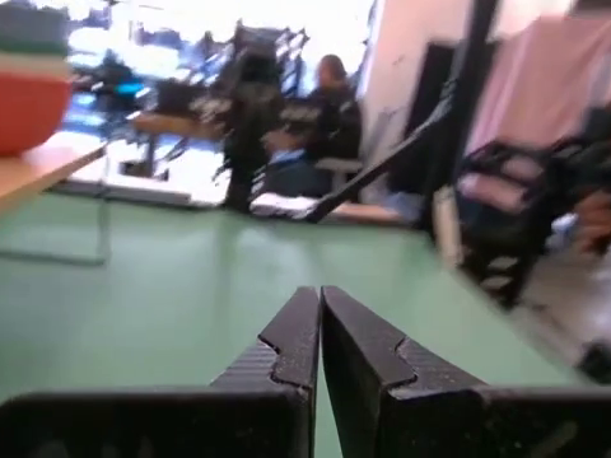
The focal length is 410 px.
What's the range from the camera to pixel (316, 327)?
Roughly 3.1 inches
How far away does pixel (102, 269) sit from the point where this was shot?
Roughly 19.6 inches
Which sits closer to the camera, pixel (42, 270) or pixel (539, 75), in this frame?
Pixel (42, 270)
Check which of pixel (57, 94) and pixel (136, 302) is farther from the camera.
Pixel (136, 302)
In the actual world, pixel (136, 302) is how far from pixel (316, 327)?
Roughly 16.4 inches
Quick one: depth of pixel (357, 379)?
Roughly 2.8 inches
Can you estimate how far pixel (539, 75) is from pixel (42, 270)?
Roughly 151.6 inches
